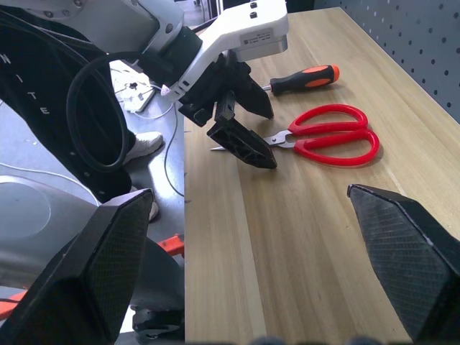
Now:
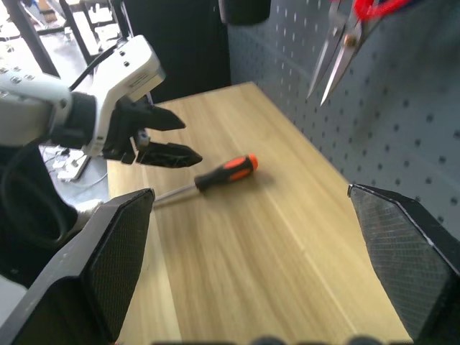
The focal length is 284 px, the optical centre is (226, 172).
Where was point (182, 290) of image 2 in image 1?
[248, 172]
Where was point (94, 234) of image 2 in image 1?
on the gripper
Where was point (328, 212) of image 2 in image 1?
[411, 128]
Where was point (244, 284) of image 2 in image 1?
[312, 176]
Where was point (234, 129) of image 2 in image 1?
[315, 47]
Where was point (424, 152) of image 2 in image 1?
out of view
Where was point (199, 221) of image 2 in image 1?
[271, 120]
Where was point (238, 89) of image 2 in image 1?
[324, 12]
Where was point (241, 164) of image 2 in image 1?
[322, 71]
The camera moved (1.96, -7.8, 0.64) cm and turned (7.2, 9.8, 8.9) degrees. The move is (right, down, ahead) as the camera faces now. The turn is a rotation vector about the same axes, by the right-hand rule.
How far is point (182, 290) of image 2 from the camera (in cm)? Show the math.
Same point in image 1: (248, 172)
Lens distortion: small
With the camera's turn undone = (248, 172) rotated by (-7.2, -9.8, -8.9) degrees = (202, 208)
Shift in y = 208 − 290 = -82 px
Pixels from centre = 208 − 172 = 36 px
Depth = (focal length × move down − pixels from centre × move ahead) ÷ shift = (284 × (-7.8) − 36 × 0.64) ÷ (-82) = (-2215.2 − 23.04) ÷ (-82) = -2238.24 ÷ (-82) = 27.3 cm
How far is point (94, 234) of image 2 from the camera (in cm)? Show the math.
Same point in image 1: it moves with the camera, so can't triangulate
Depth ≈ 6.9 cm
